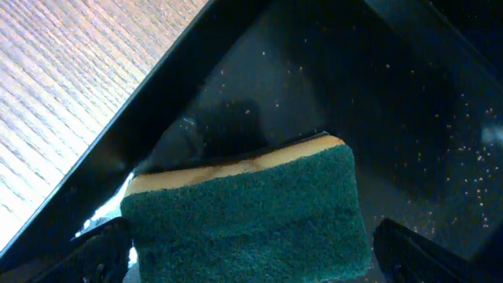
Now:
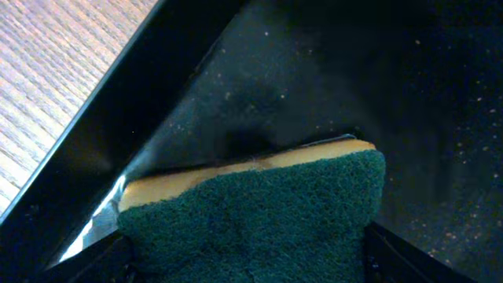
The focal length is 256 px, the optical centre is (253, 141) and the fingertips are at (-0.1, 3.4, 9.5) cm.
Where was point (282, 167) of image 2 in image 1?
[271, 168]
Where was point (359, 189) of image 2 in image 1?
[333, 178]
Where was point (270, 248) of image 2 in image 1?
[263, 230]
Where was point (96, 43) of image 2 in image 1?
[118, 54]
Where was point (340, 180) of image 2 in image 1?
[317, 174]
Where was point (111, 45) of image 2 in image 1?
[132, 57]
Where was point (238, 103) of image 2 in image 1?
[235, 112]
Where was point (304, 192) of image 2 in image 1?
[290, 186]
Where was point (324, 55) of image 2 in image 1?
[311, 73]
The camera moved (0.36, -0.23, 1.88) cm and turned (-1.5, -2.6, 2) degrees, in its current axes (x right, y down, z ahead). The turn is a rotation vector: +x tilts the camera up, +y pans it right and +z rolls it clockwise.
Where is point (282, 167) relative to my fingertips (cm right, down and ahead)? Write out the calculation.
Match in image 1: (271, 168)
Lens distortion: small
Without the rotation = (271, 168) rotated by (1.5, 2.6, -2) degrees = (283, 160)
Disparity in y = 160 − 167 = -7 px, too small to triangulate
Depth by eye ≈ 7.6 cm
Right of the camera = (x − centre x) × depth / focal length = (282 − 253) × 7.6 / 256 = 0.9 cm
Down from the camera = (y − centre y) × depth / focal length = (167 − 141) × 7.6 / 256 = 0.8 cm
From the fingertips = (right, down, depth) − fingertips = (0.9, 0.8, 7.6) − (-0.1, 3.4, 9.5) = (1.0, -2.6, -1.9) cm
Would the fingertips close on that exact spot? no
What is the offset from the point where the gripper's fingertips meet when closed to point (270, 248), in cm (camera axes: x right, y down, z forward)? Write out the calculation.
Match in image 1: (263, 230)
Lens distortion: small
Without the rotation = (263, 230) rotated by (1.5, 2.6, -2) degrees = (277, 222)
Disparity in y = 222 − 248 = -26 px
Pixels from centre = 222 − 141 = 81 px
Depth = (focal length × move down − pixels from centre × move ahead) / disparity = (256 × (-0.23) − 81 × 1.88) / (-26) = (-58.88 − 152.28) / (-26) = -211.16 / (-26) = 8.1 cm
Right of the camera = (x − centre x) × depth / focal length = (270 − 253) × 8.1 / 256 = 0.5 cm
Down from the camera = (y − centre y) × depth / focal length = (248 − 141) × 8.1 / 256 = 3.4 cm
From the fingertips = (right, down, depth) − fingertips = (0.5, 3.4, 8.1) − (-0.1, 3.4, 9.5) = (0.6, 0.0, -1.4) cm
Would the fingertips close on that exact spot? yes
